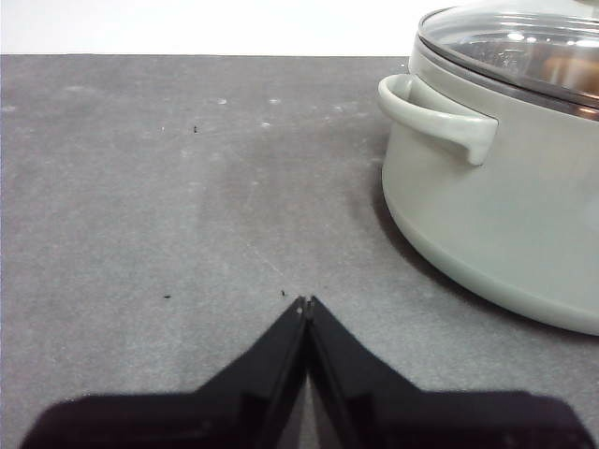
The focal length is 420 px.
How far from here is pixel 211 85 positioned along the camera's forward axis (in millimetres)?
564

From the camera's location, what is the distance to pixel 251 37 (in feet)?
2.231

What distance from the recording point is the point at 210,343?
237 mm

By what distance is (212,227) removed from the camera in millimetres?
322

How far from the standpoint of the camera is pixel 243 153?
1.372 ft

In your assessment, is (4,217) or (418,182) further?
(4,217)

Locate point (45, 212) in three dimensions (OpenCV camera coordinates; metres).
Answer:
(-0.199, -0.009, 0.326)

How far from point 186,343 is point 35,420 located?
0.076 m

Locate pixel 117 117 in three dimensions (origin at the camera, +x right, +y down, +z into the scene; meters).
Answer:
(-0.208, -0.119, 0.470)

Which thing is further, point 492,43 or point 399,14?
point 399,14

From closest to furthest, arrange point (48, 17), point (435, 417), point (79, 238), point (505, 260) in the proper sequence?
1. point (435, 417)
2. point (505, 260)
3. point (79, 238)
4. point (48, 17)

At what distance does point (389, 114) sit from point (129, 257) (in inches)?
7.65

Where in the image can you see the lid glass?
(562,70)

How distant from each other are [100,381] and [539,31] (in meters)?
0.392

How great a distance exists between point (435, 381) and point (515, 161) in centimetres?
12.0

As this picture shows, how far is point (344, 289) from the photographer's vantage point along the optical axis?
10.89 inches

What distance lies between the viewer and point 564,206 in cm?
20.0

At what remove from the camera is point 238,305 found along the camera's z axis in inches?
10.26
